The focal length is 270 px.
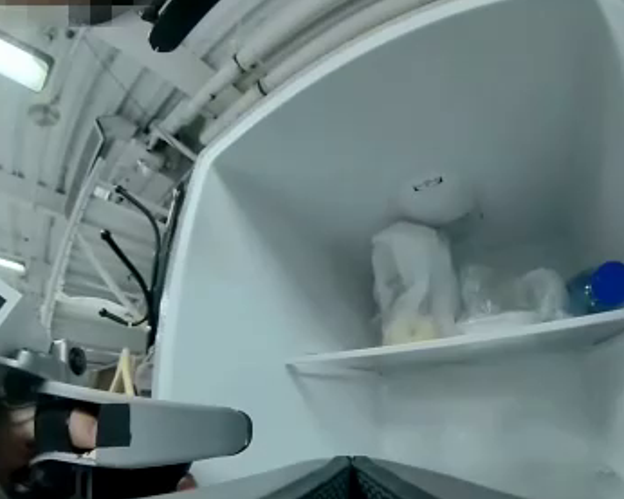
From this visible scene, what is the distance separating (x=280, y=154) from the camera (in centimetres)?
32.6

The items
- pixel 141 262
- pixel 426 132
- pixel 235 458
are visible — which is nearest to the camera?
pixel 235 458

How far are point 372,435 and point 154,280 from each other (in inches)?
24.63

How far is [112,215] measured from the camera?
3.477 ft

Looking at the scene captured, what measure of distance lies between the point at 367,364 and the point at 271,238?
0.902 ft

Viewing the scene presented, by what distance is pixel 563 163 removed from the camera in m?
0.264

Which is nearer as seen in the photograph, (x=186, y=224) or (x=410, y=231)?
(x=186, y=224)

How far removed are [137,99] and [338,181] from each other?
205.6cm

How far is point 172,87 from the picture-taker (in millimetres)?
1657

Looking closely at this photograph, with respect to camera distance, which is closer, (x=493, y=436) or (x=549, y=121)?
(x=549, y=121)

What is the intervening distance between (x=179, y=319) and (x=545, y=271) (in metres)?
0.382

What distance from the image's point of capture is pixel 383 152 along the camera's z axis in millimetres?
309

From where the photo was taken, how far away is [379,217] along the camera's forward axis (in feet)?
1.325

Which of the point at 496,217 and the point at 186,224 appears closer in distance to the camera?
the point at 186,224

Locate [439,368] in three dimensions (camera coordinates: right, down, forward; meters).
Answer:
(0.239, 0.218, 0.441)

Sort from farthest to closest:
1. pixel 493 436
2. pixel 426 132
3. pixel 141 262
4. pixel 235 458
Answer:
pixel 141 262 > pixel 493 436 > pixel 426 132 > pixel 235 458

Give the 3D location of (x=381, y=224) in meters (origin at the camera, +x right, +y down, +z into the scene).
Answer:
(0.106, -0.041, 0.417)

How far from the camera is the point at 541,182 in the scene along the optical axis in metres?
0.300

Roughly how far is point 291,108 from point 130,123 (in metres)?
2.100

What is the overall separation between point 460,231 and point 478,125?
189 mm

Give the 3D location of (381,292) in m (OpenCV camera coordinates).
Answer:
(0.106, 0.064, 0.404)

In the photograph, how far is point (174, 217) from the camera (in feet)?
2.479

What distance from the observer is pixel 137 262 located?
1.422 meters
